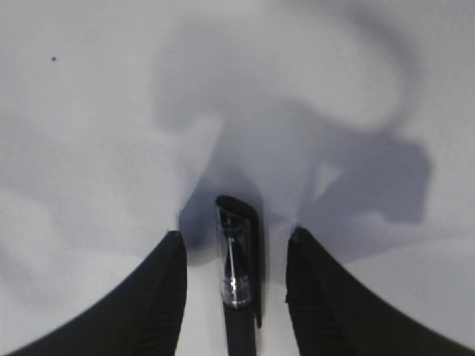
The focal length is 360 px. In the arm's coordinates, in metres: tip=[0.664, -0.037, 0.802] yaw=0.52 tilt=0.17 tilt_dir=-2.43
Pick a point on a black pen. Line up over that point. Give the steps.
Black pen: at (237, 275)
Spot straight below the gripper: (235, 240)
Error right in the picture: about 0.001 m
Error up in the picture: about -0.008 m
Picture right, in the arm's axes = (cos(yaw), sin(yaw)) = (cos(0.52), sin(0.52)) = (0.868, 0.497)
Picture up, in the arm's axes = (-sin(yaw), cos(yaw)) = (-0.497, 0.868)
Move = error right * picture right + error up * picture up = 0.001 * (0.868, 0.497) + (-0.008) * (-0.497, 0.868) = (0.005, -0.006) m
Goal = tip + move = (0.664, -0.037) + (0.005, -0.006) = (0.669, -0.043) m
Distance to move = sqrt(0.005^2 + (-0.006)^2) = 0.008 m
Already lined up (within 0.02 m)? 0.008 < 0.02, so yes
